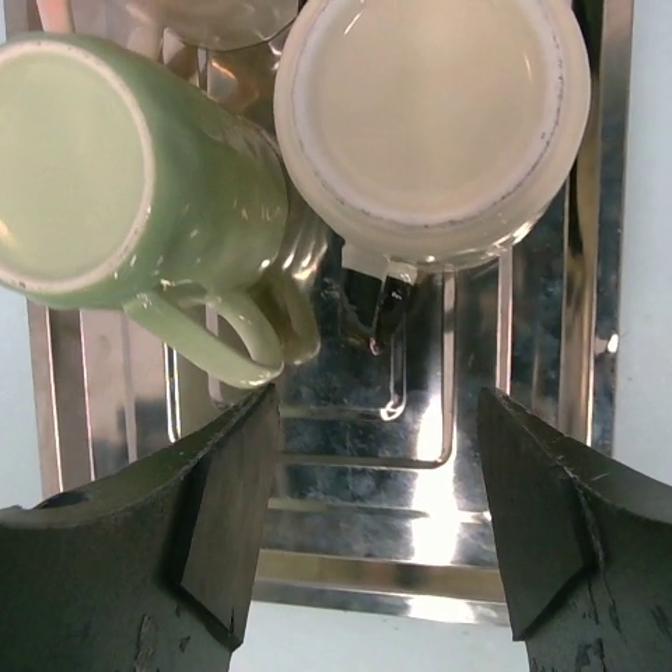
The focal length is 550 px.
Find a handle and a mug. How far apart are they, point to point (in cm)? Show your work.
Handle: at (156, 311), depth ≈ 16.9 cm
Mug: at (102, 188), depth ≈ 15.2 cm
Gap in the image plane ≈ 3.4 cm
Depth gap = 16.9 - 15.2 = 1.7 cm
Total distance = √(gap in the image plane² + depth gap²) = √(3.4² + 1.7²) = 3.8 cm
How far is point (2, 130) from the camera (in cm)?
15.6
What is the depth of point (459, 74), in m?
0.134
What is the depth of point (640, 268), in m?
0.211
